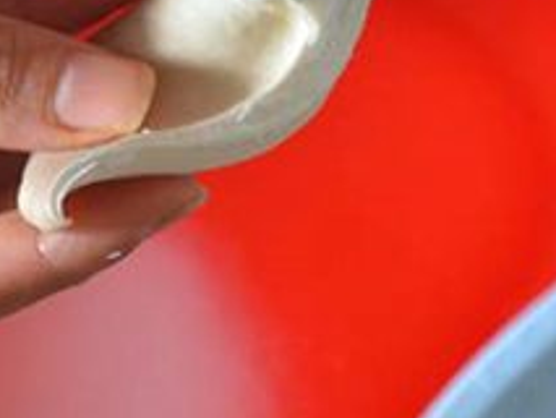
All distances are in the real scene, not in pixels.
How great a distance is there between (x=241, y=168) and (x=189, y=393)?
9cm

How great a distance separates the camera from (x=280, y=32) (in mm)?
516

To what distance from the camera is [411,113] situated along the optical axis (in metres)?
0.83

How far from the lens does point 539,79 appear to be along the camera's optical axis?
2.73ft

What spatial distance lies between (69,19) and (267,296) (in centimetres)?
20

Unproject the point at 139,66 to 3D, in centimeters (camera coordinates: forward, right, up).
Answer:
(50, -3, 4)

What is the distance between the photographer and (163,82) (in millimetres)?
521

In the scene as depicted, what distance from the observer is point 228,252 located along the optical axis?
814mm

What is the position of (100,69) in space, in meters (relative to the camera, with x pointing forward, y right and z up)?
(0.49, -0.04, 0.03)

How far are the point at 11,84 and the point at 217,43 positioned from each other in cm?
6

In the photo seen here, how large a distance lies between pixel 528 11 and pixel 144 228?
35 centimetres

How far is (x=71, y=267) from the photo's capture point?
54 centimetres

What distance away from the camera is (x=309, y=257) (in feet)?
2.66

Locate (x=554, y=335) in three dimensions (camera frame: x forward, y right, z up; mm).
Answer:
(606, 85, -39)

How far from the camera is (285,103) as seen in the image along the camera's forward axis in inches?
20.2

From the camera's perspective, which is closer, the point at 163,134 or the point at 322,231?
the point at 163,134

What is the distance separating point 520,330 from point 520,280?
0.63 ft

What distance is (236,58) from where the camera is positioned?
520 mm

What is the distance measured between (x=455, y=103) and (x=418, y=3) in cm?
5
